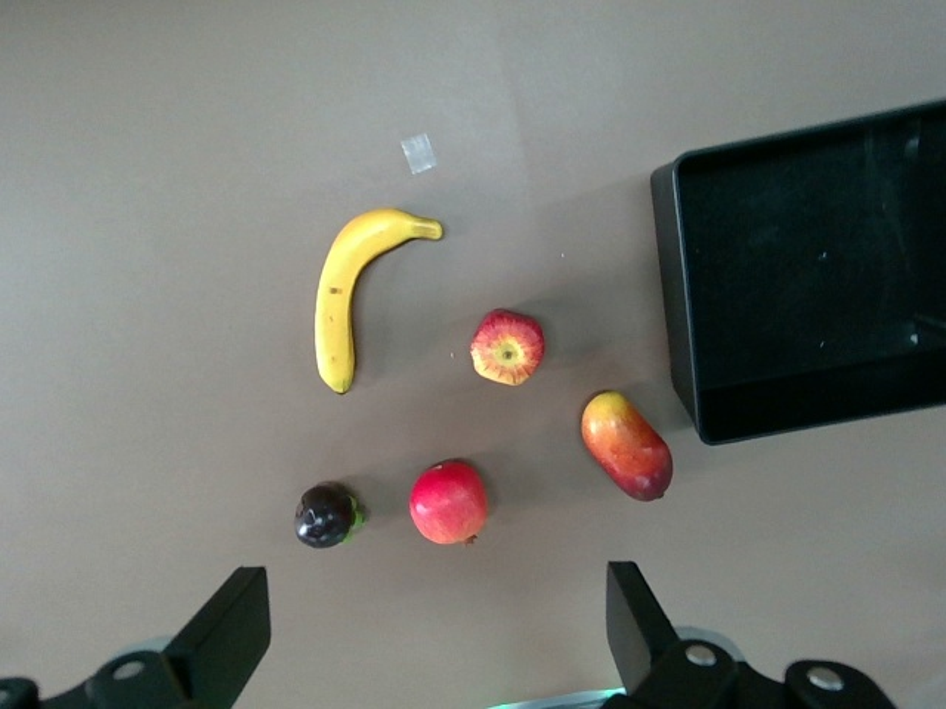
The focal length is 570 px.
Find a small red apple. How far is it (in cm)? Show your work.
Pixel: (507, 347)
Edges: (474, 336), (542, 359)
Apparent size = sqrt((542 - 474)^2 + (359 - 336)^2) = 72 px
Actual size: about 6.3 cm
Distance = focal length * actual size / apparent size = 570 * 6.3 / 72 = 49.9 cm
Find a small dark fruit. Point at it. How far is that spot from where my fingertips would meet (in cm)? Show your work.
Where the fingertips would meet: pixel (441, 577), depth: about 16.4 cm
Small dark fruit: pixel (330, 513), depth: about 57.1 cm
Ahead = object depth - fingertip depth = 57.1 - 16.4 = 40.7 cm
Right of the fingertips: about -13.7 cm
Down from the fingertips: about 9.0 cm
Straight-line distance = sqrt(ahead^2 + right^2 + down^2) = sqrt(40.7^2 + (-13.7)^2 + 9.0^2) = 43.9 cm
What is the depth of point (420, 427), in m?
0.590
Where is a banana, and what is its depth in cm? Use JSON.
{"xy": [379, 229], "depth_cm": 50.4}
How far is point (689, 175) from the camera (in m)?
0.514
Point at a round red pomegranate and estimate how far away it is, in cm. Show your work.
Pixel: (448, 495)
Edges: (448, 461), (448, 542)
Apparent size = 542 - 461 = 81 px
Actual size: about 7.8 cm
Distance = focal length * actual size / apparent size = 570 * 7.8 / 81 = 54.9 cm
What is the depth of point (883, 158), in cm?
50.8
